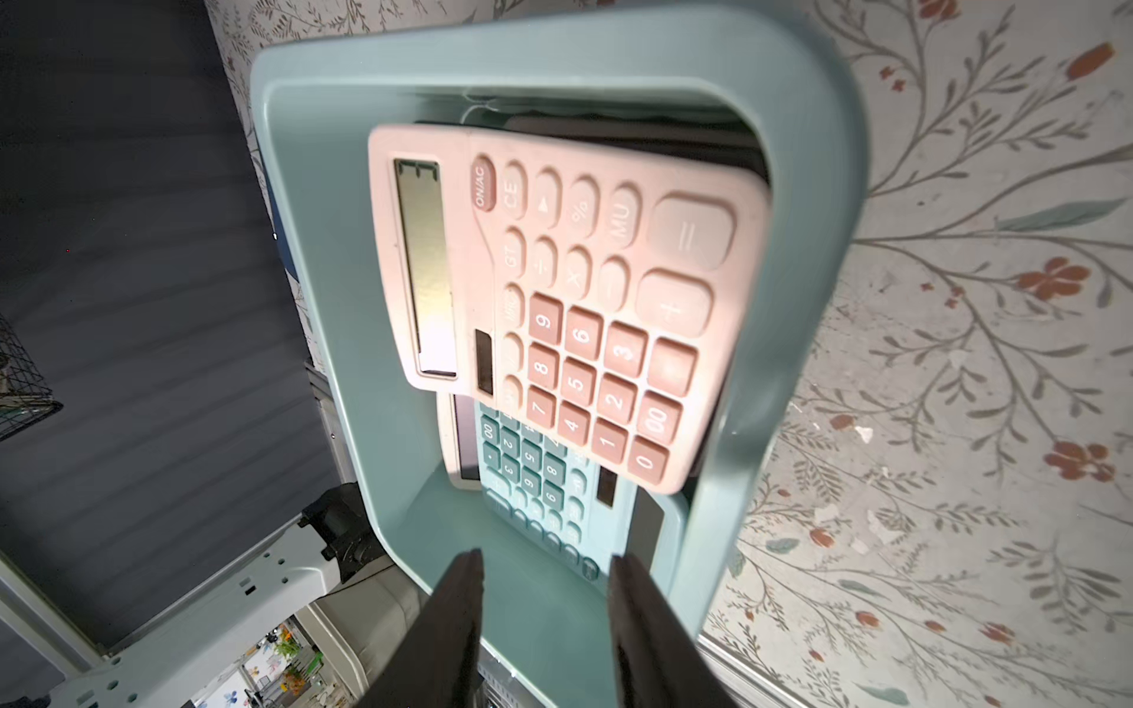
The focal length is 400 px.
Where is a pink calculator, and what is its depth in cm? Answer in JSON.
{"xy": [568, 259], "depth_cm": 13.7}
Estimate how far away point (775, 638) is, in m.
0.302
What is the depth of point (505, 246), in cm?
15.1
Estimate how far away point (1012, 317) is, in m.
0.163
